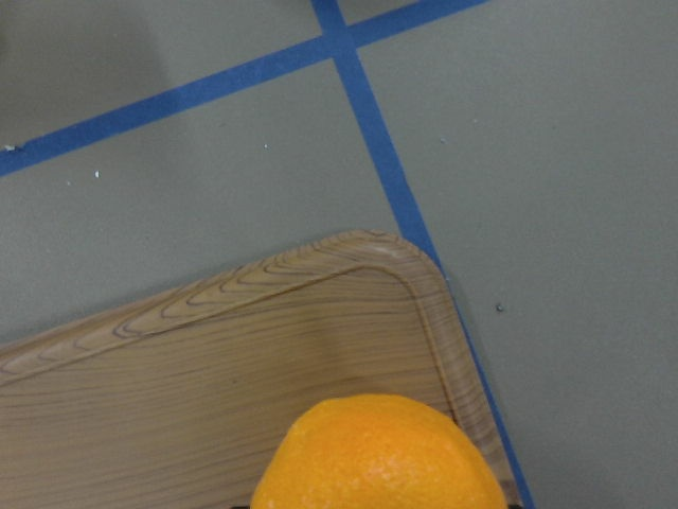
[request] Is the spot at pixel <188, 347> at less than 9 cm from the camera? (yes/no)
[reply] No.
